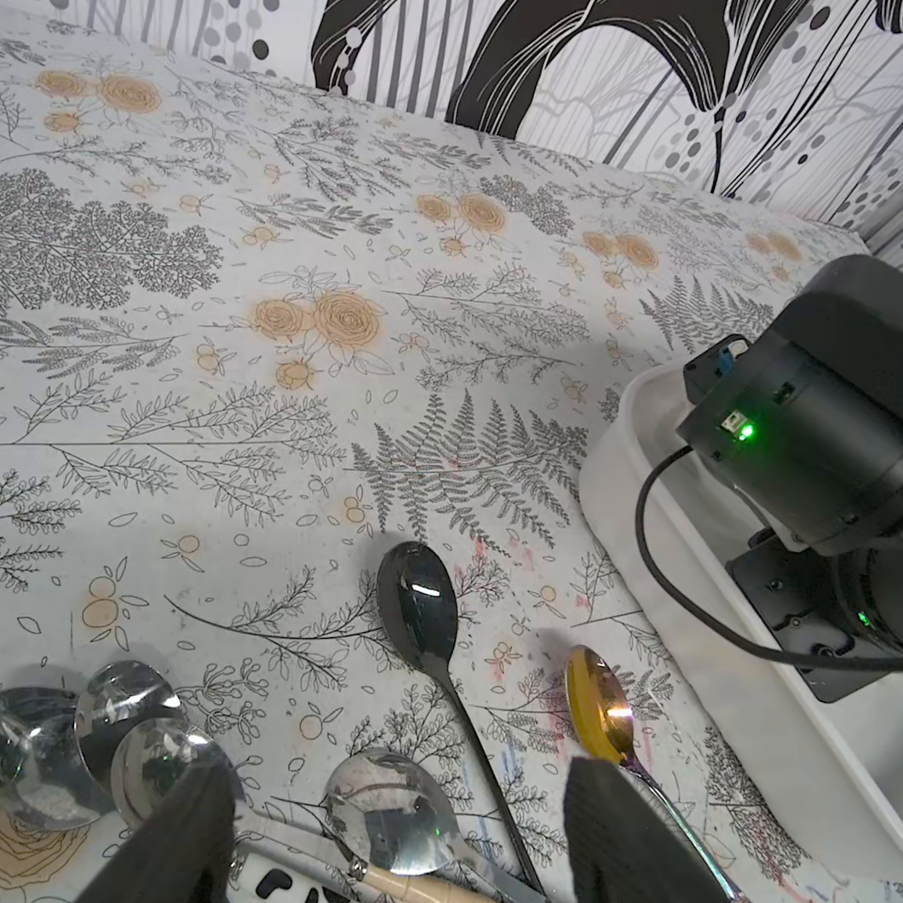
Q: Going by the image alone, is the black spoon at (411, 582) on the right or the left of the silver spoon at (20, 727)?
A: right
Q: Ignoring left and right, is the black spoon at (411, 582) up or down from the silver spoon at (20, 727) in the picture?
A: up
